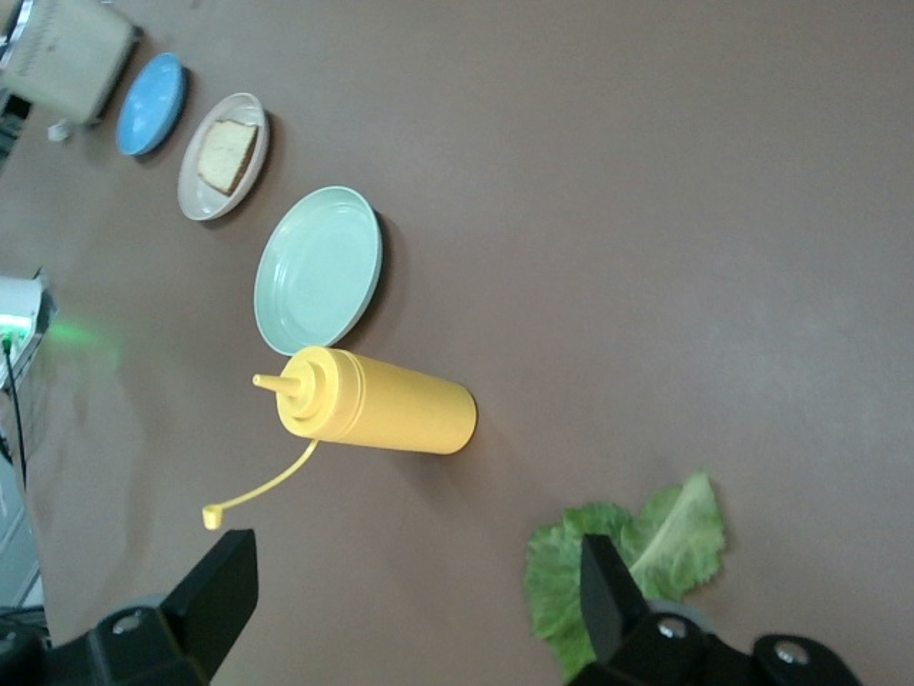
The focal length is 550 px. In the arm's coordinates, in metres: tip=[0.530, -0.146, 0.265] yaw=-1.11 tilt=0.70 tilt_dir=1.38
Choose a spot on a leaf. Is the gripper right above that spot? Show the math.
Leaf: pixel (671, 546)
Going straight down, the gripper lands at: (655, 522)
Gap right in the picture ≈ 0.009 m
Gap up in the picture ≈ -0.015 m
Picture right, in the arm's axes = (cos(yaw), sin(yaw)) = (cos(-1.11), sin(-1.11)) = (0.445, -0.896)
Picture up, in the arm's axes = (-sin(yaw), cos(yaw)) = (0.896, 0.445)
Move = gap right · picture right + gap up · picture up = 0.009 · (0.445, -0.896) + (-0.015) · (0.896, 0.445) = (-0.009, -0.015) m
Goal = tip + move = (0.530, -0.146) + (-0.009, -0.015) = (0.521, -0.161) m
Distance to move = √((-0.009)² + (-0.015)²) = 0.017 m
Lined up (within 0.02 m)? 0.017 < 0.02, so yes
